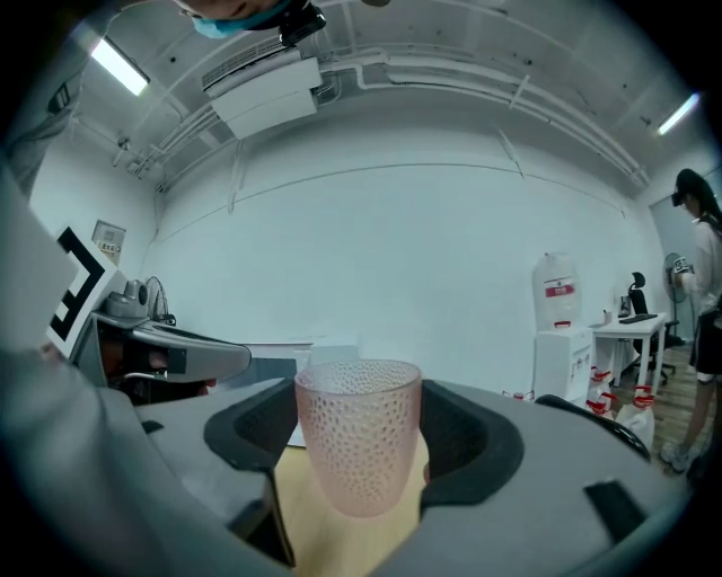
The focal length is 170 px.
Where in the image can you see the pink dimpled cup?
(360, 440)

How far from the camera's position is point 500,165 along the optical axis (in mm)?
957

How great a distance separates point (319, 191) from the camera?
1.098 meters

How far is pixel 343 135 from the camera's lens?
114.4 centimetres

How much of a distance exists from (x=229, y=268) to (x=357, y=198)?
108.3 cm

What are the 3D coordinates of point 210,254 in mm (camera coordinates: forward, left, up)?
(1167, 1296, 335)

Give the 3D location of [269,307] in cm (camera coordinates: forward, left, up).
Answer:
(103.9, 60.4, -9.3)

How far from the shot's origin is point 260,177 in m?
1.197

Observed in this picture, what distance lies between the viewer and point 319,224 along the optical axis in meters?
1.062

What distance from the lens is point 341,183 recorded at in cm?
108.6

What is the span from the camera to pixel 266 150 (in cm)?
124.1

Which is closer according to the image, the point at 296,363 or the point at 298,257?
the point at 296,363

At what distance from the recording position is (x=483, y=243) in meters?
0.916

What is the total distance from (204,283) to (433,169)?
6.619 feet

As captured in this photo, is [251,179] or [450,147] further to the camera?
[251,179]

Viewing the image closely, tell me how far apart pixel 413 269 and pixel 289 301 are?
30.64 inches

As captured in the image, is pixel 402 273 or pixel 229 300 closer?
pixel 402 273

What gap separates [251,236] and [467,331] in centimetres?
160.3
